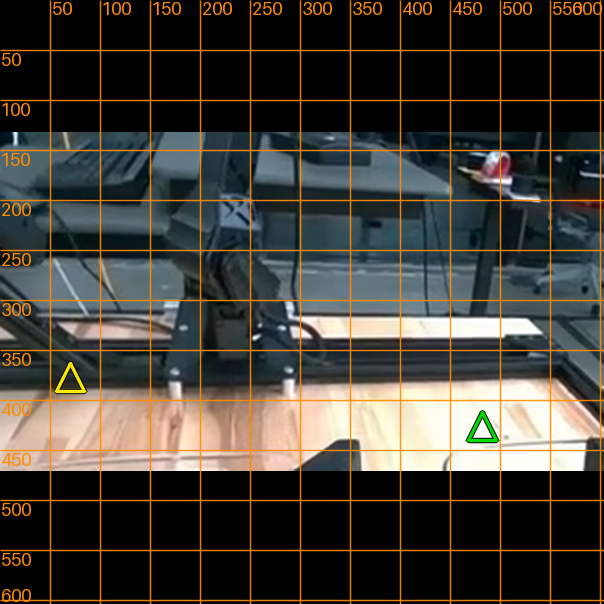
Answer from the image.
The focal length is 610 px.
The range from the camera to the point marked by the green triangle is 56 centimetres.
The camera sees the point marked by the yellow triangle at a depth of 62 centimetres.
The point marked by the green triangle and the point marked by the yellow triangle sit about 39 centimetres from each other.
